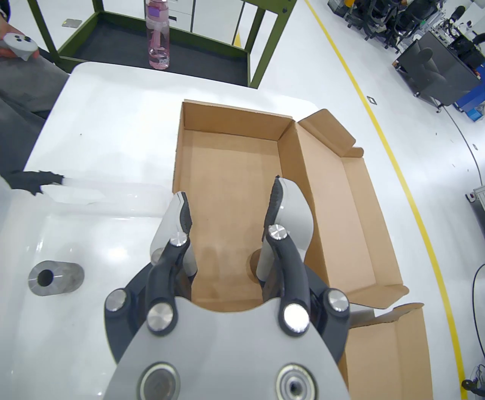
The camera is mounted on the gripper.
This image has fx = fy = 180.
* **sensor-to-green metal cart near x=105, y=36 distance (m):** 0.667
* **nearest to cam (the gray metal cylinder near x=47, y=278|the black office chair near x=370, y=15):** gray metal cylinder
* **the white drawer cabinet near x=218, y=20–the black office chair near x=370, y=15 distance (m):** 3.229
